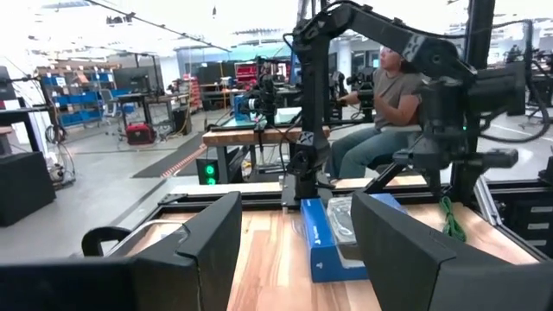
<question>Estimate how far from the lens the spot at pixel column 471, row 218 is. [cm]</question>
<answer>The depth is 55.4 centimeters.</answer>
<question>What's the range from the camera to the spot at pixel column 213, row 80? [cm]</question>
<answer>Its depth is about 472.8 centimeters.</answer>
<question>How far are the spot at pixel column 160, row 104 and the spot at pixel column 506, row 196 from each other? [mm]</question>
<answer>Looks like 5178 millimeters.</answer>
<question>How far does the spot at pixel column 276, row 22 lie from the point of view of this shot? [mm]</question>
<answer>The depth is 4416 millimeters.</answer>
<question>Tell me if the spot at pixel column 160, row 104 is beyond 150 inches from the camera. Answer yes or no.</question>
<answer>yes</answer>
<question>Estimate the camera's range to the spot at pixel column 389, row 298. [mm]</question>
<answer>79 millimeters, roughly.</answer>
